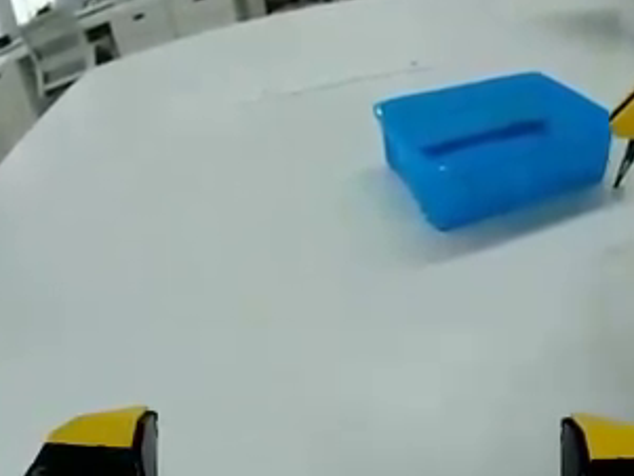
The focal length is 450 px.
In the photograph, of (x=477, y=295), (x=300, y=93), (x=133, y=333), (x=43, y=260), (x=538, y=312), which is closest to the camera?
(x=538, y=312)

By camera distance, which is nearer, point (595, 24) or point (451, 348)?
point (451, 348)

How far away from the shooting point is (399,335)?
23.8cm

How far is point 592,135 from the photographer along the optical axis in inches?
10.55

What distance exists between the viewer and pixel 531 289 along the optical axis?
0.789 feet

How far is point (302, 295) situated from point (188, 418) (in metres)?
0.10

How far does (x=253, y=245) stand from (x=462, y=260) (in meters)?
0.15

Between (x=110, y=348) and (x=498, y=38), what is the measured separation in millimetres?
649

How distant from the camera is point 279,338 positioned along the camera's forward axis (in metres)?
0.25

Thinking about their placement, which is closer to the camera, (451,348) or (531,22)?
(451,348)

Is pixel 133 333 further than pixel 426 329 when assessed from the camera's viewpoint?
Yes

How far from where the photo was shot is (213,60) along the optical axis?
0.75m

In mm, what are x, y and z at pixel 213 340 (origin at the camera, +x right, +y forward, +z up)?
(-63, 261, -62)

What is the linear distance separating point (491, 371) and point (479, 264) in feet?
0.26

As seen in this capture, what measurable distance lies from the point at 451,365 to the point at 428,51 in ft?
1.66

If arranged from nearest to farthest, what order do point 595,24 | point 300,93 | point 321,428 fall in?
1. point 321,428
2. point 300,93
3. point 595,24

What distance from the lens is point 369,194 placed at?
343 mm

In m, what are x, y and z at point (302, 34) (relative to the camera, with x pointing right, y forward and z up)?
(-0.033, 0.768, 0.376)

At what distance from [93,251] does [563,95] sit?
430mm

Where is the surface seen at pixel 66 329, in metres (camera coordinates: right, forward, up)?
(-0.186, 0.288, -0.070)

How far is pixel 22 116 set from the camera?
2479 mm

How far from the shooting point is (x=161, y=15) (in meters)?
2.29

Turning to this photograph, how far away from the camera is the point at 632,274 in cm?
22.7
